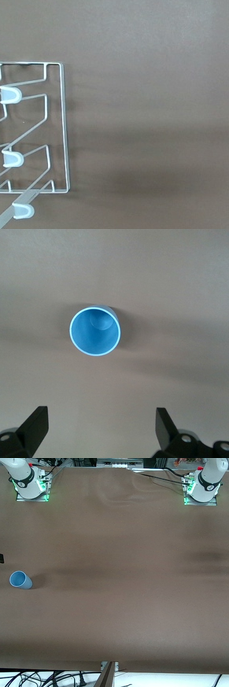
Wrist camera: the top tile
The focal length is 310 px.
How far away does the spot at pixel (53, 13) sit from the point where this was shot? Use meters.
Roughly 0.508 m.
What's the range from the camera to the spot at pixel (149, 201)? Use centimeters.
53.8 cm, roughly.
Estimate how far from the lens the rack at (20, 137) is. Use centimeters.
Roughly 51.9 cm from the viewpoint.
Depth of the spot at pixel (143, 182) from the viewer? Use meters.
I'd estimate 0.533 m.
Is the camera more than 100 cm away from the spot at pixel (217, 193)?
no
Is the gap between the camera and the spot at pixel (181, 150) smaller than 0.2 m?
no
